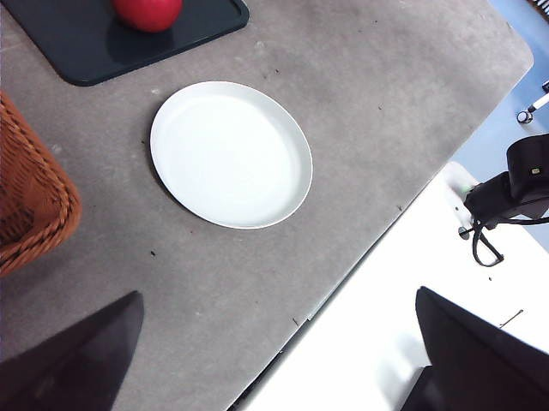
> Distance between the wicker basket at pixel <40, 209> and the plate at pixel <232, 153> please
20.1 centimeters
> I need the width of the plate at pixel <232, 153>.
18.8 centimeters
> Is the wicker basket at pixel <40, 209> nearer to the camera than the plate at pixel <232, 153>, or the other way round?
the wicker basket
